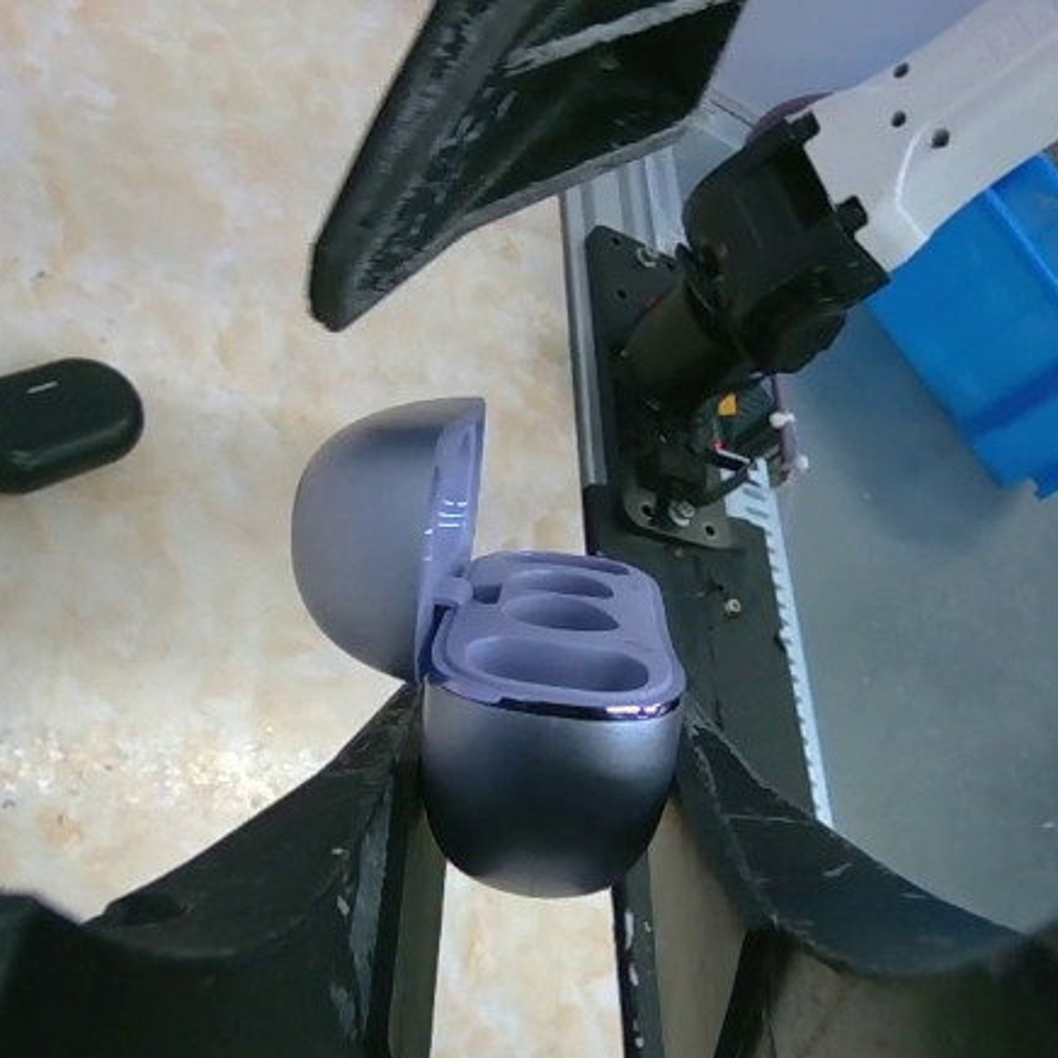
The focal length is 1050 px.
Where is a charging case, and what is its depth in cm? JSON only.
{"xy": [522, 632], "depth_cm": 10.6}
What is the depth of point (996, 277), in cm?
68.1
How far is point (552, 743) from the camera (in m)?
0.10
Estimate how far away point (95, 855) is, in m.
0.32
